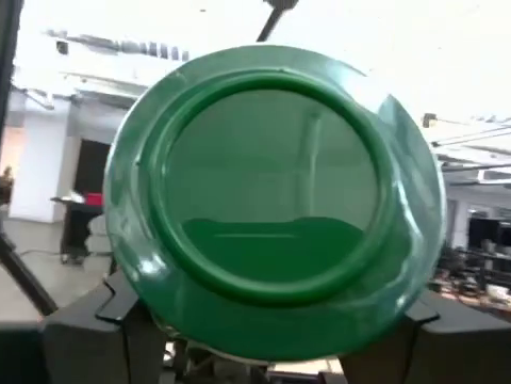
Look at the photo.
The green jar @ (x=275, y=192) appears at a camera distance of 2.4 inches.
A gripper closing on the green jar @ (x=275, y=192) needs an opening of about 2.4 inches.
